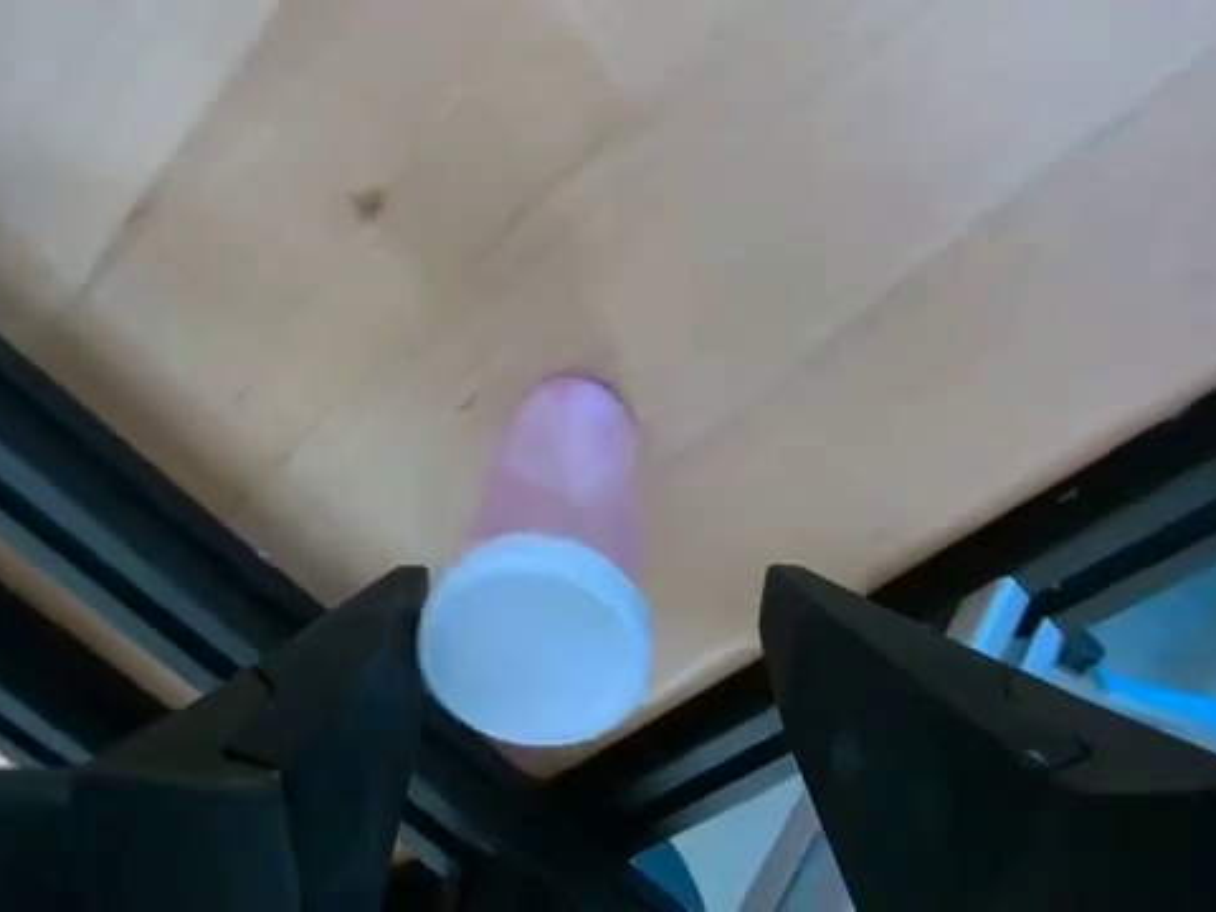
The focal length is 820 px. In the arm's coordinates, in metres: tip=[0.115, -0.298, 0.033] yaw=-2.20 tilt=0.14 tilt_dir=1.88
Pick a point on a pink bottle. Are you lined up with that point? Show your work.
Pink bottle: pixel (538, 629)
Where the gripper would land: (585, 605)
Error right in the picture: about -0.005 m
Error up in the picture: about 0.007 m (measured parallel to the ground, though from here the point appears below the landing spot)
Picture right, in the arm's axes = (cos(yaw), sin(yaw)) = (cos(-2.20), sin(-2.20)) = (-0.589, -0.808)
Picture up, in the arm's axes = (-sin(yaw), cos(yaw)) = (0.808, -0.589)
Move = error right * picture right + error up * picture up = -0.005 * (-0.589, -0.808) + 0.007 * (0.808, -0.589) = (0.009, 0.000) m
Goal = tip + move = (0.115, -0.298) + (0.009, 0.000) = (0.124, -0.298) m
Length of the move = sqrt(0.009^2 + 0.000^2) = 0.009 m
Lined up (within 0.02 m)? 0.009 < 0.02, so yes
